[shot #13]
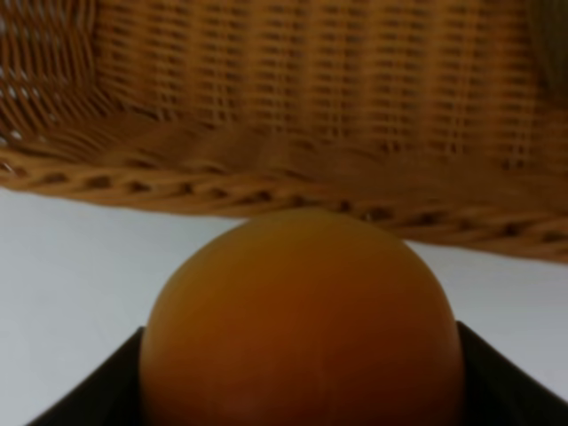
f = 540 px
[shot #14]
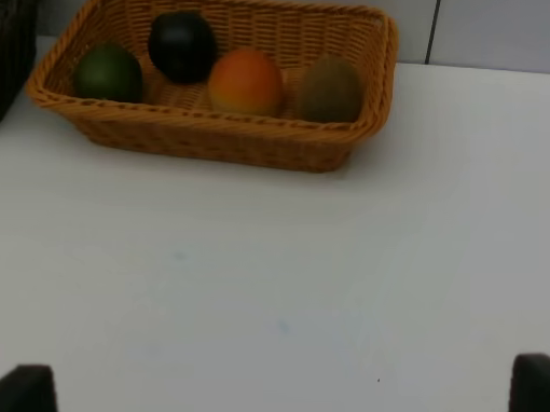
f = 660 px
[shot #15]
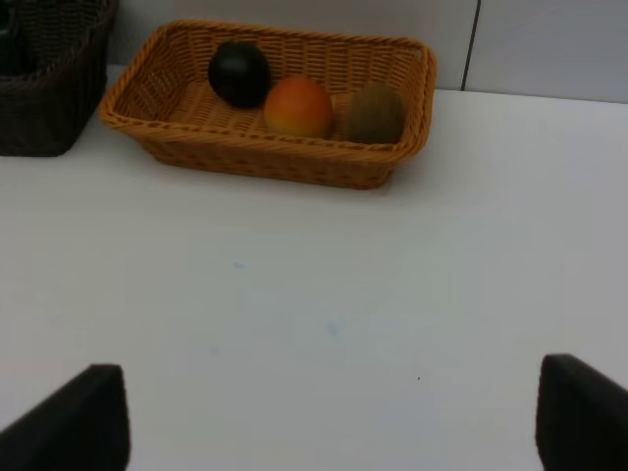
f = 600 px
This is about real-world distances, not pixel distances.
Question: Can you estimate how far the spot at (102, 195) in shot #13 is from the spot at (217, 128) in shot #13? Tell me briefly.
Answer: Roughly 2.5 in in a straight line.

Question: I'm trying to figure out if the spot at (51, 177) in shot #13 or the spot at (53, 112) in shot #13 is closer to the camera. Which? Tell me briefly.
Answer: That would be the spot at (51, 177) in shot #13.

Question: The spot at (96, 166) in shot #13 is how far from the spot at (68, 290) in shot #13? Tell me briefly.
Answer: Best guess: 4.1 in.

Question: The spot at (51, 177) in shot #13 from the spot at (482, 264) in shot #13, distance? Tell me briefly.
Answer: Around 7.1 in, point to point.

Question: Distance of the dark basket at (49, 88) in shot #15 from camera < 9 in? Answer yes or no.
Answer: no

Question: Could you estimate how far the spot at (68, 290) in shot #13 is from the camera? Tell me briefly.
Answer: Somewhere near 10.0 in.

